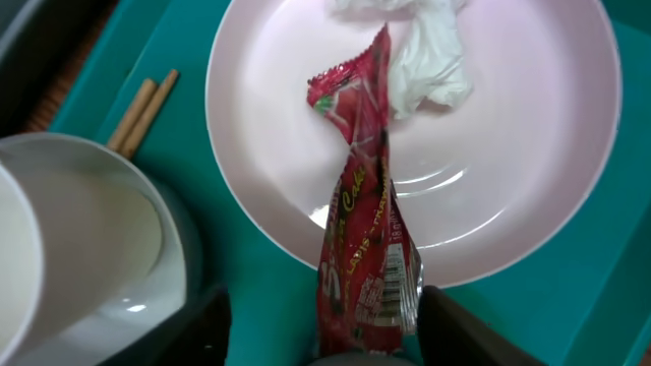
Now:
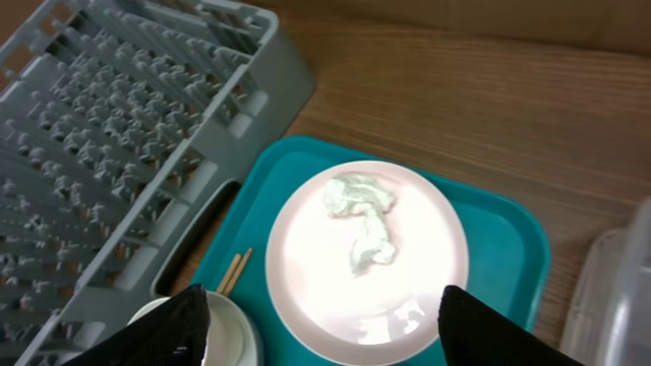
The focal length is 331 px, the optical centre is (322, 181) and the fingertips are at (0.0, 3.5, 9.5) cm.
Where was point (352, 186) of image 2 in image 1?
out of view
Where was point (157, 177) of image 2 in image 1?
out of view
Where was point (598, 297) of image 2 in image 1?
out of view
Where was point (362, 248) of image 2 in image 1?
[412, 73]
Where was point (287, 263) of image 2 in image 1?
[247, 102]
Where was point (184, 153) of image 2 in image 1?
out of view
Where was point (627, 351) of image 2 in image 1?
out of view
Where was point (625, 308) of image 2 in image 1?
out of view
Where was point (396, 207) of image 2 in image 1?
[467, 9]
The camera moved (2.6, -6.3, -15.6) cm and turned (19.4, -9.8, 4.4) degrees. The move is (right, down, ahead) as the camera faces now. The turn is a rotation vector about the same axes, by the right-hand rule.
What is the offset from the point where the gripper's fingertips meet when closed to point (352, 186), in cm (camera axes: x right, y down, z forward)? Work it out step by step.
Same point in image 1: out of view, so can't triangulate
Estimated depth ≈ 33.5 cm
Right of the camera = (x − centre x) × depth ÷ focal length = (352 − 322) × 33.5 ÷ 331 = 3.0 cm
Down from the camera = (y − centre y) × depth ÷ focal length = (186 − 181) × 33.5 ÷ 331 = 0.5 cm
Offset = (right, down, depth) − fingertips = (3.0, 0.5, 33.5) − (0.0, 3.5, 9.5) = (3.0, -3.0, 24.0) cm
Would closing now pinch that exact spot? no
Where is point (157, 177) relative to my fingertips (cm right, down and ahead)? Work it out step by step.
Same point in image 1: out of view, so can't triangulate
Estimated depth ≈ 30.9 cm
Right of the camera ≈ -15.6 cm
Down from the camera ≈ -0.4 cm
Offset = (right, down, depth) − fingertips = (-15.6, -0.4, 30.9) − (0.0, 3.5, 9.5) = (-15.6, -3.9, 21.4) cm
Would closing now pinch that exact spot? no
